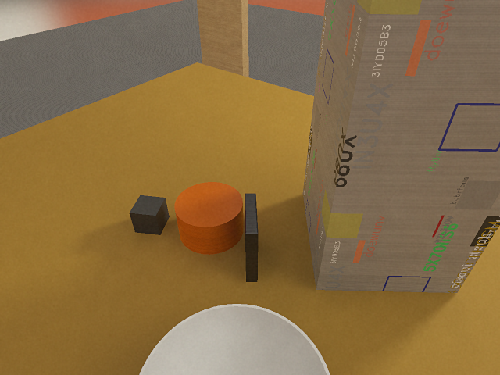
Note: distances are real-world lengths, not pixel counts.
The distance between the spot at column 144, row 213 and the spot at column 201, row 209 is 5.1 centimetres.
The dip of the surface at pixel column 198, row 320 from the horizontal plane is 84°.
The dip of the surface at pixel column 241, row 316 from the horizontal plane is 78°.
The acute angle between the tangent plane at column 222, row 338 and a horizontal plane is 47°.
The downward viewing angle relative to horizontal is 39°.
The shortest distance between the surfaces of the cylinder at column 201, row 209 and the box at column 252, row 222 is 0.5 centimetres.
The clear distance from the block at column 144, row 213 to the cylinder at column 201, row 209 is 1.5 centimetres.
